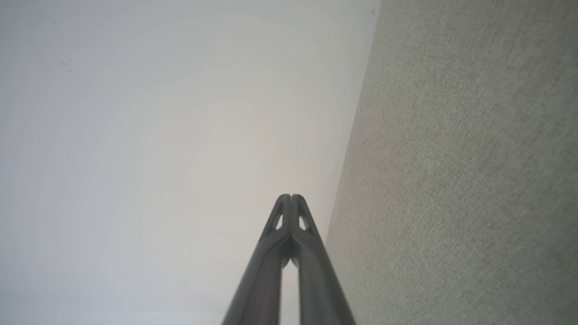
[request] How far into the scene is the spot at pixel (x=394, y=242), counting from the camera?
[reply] ~232 mm.
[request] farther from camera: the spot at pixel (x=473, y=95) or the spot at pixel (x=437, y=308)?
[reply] The spot at pixel (x=437, y=308).
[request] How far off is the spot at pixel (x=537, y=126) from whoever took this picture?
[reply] ~106 mm.
